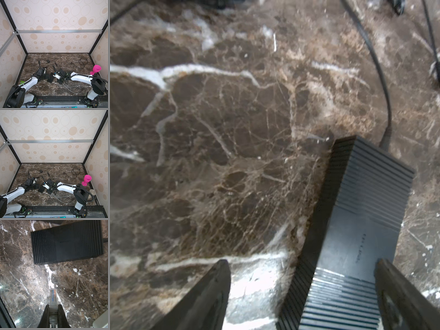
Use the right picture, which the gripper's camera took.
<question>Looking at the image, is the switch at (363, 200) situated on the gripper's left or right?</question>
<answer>right</answer>
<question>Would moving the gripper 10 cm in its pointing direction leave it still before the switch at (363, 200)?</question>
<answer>No.</answer>
